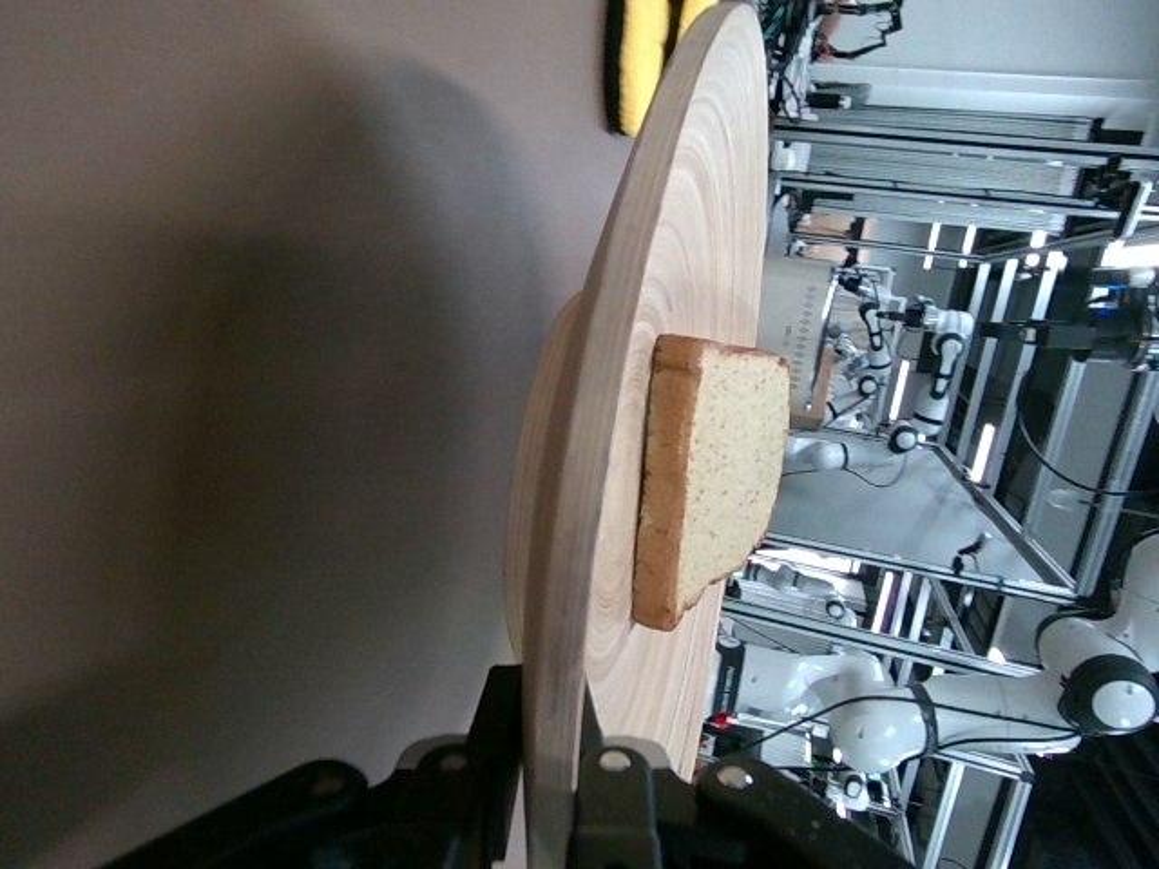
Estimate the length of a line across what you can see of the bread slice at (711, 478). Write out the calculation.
Physical size ≈ 7.7 cm
Edge pixels: (701, 594), (724, 346)
Size in pixels = √((724 − 701)² + (594 − 346)²) = 249 px
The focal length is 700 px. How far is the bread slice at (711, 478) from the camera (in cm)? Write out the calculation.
Depth = focal length × physical size ÷ size in pixels = 700 × 7.7 ÷ 249 = 21.6 cm
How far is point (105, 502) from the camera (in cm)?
14.3
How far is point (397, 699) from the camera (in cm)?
29.0
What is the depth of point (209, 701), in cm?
18.2
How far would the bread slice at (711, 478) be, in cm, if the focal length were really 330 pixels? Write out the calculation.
Depth = focal length × physical size ÷ size in pixels = 330 × 7.7 ÷ 249 = 10.2 cm
